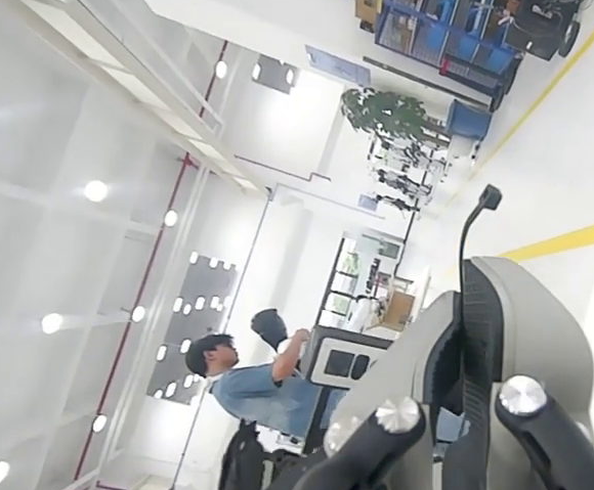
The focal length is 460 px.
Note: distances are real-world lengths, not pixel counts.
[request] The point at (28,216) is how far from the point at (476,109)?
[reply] 4.53 metres
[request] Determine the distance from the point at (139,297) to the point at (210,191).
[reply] 1.75 metres
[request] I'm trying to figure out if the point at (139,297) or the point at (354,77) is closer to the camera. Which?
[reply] the point at (354,77)
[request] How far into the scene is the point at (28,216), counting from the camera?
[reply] 5.51 metres
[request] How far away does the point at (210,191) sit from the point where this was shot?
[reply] 7.59 metres
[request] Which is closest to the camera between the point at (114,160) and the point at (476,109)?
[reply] the point at (476,109)
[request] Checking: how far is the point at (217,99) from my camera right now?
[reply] 7.45 metres
